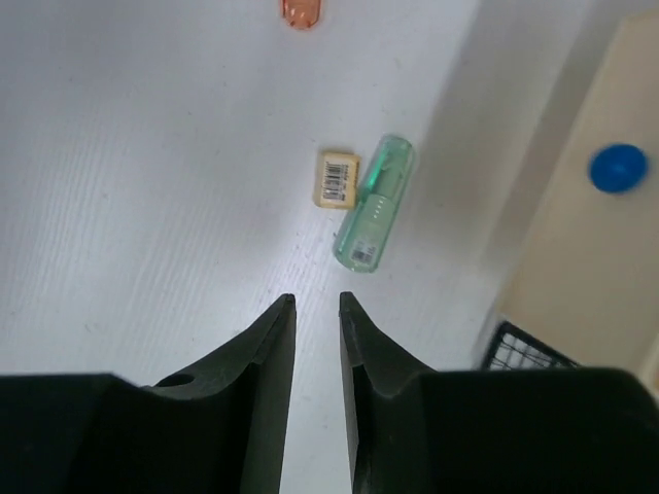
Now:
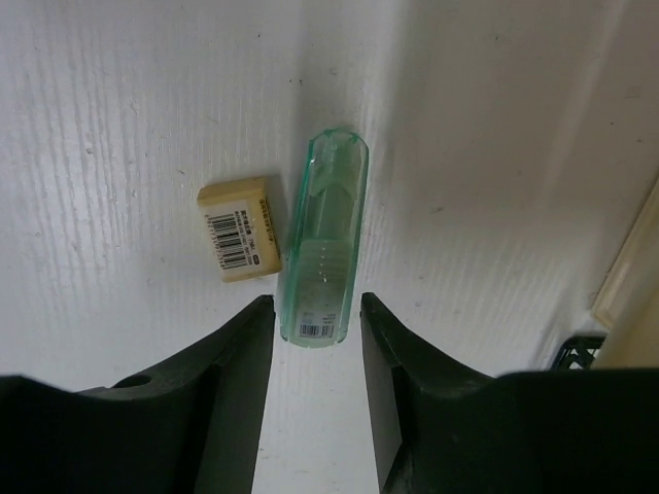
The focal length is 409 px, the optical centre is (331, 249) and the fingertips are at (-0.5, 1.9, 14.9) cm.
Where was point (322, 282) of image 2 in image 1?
[374, 222]
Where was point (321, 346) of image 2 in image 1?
[362, 271]
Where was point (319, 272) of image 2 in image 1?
[374, 216]
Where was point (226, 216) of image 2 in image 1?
[336, 165]
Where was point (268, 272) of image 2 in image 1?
[346, 207]
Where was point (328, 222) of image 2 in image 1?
[386, 187]
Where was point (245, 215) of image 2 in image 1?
[347, 168]
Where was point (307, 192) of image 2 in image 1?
[379, 166]
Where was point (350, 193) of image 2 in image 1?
[401, 174]
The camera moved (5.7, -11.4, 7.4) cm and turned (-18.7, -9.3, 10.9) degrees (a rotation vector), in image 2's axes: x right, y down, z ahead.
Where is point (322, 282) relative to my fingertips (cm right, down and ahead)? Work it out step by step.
Match in image 1: (374, 222)
Lens distortion: small
Without the rotation = (374, 222) rotated by (18.7, 9.3, -10.9) degrees = (429, 61)
Disparity in y = 61 − 282 = -221 px
Pixels from centre = 61 − 249 = -188 px
Depth = (focal length × move down − pixels from centre × move ahead) ÷ disparity = (409 × (-11.4) − (-188) × 7.4) ÷ (-221) = (-4662.6 − (-1391.2)) ÷ (-221) = -3271.4 ÷ (-221) = 14.8 cm
Right of the camera = (x − centre x) × depth ÷ focal length = (322 − 331) × 14.8 ÷ 409 = -0.3 cm
Down from the camera = (y − centre y) × depth ÷ focal length = (282 − 249) × 14.8 ÷ 409 = 1.2 cm
Offset = (right, down, depth) − fingertips = (-0.3, 1.2, 14.8) − (-0.5, 1.9, 14.9) = (0.2, -0.7, -0.1) cm
Is that point where the fingertips would close? maybe
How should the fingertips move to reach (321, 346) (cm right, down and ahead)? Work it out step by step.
Match in image 1: (362, 271)
Lens distortion: small
Without the rotation = (362, 271) rotated by (18.7, 9.3, -10.9) degrees = (424, 120)
Disparity in y = 120 − 346 = -226 px
Pixels from centre = 120 − 249 = -129 px
Depth = (focal length × move down − pixels from centre × move ahead) ÷ disparity = (409 × (-11.4) − (-129) × 7.4) ÷ (-226) = (-4662.6 − (-954.6)) ÷ (-226) = -3708 ÷ (-226) = 16.4 cm
Right of the camera = (x − centre x) × depth ÷ focal length = (321 − 331) × 16.4 ÷ 409 = -0.4 cm
Down from the camera = (y − centre y) × depth ÷ focal length = (346 − 249) × 16.4 ÷ 409 = 3.9 cm
Offset = (right, down, depth) − fingertips = (-0.4, 3.9, 16.4) − (-0.5, 1.9, 14.9) = (0.1, 2.0, 1.5) cm
Is that point where the fingertips would close? no
